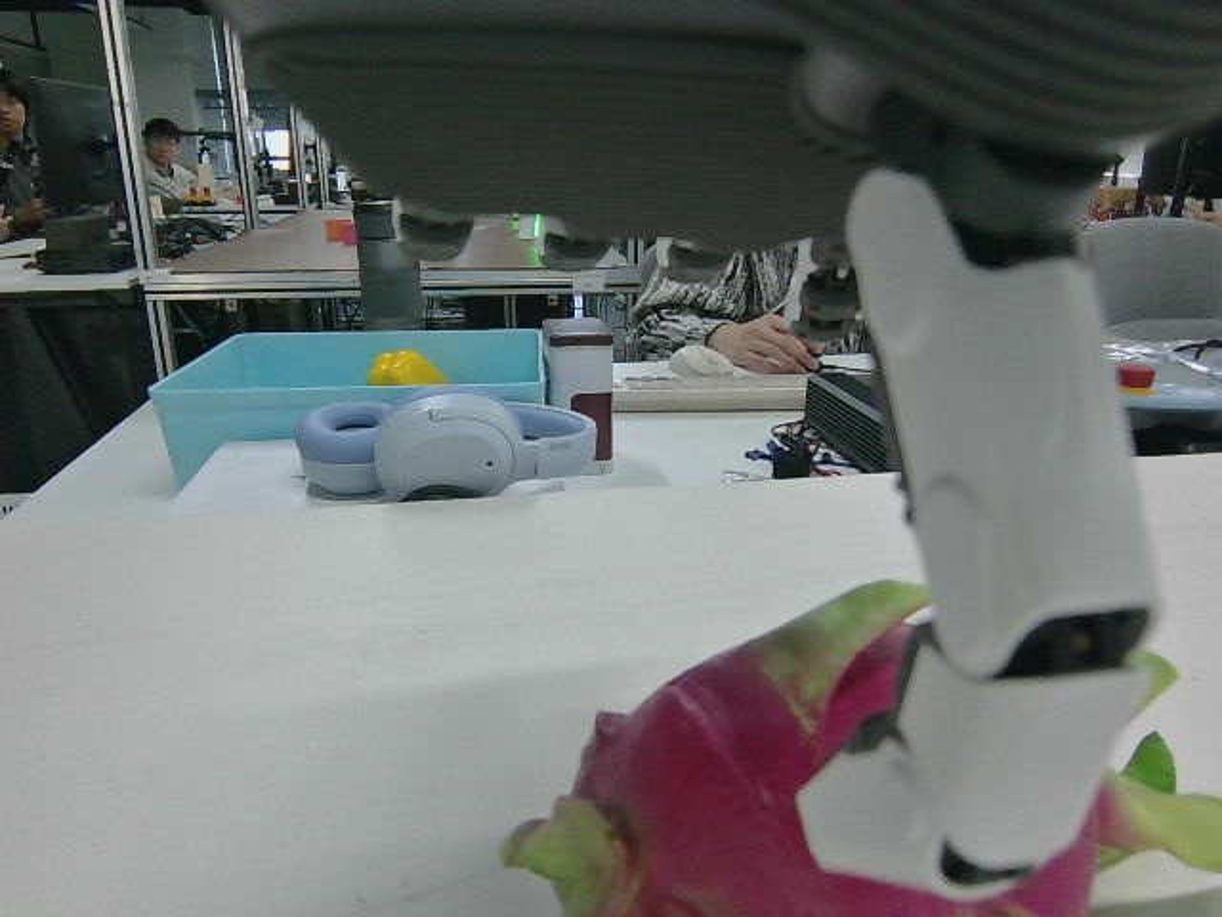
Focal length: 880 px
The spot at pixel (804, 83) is 8 inches above the tabletop.
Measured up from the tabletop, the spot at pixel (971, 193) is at 8 inches.
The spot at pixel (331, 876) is 0 inches above the tabletop.
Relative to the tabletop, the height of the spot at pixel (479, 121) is 8 inches.
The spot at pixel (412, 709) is 0 inches above the tabletop.
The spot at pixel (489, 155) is 8 inches above the tabletop.
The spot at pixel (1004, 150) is 8 inches above the tabletop.
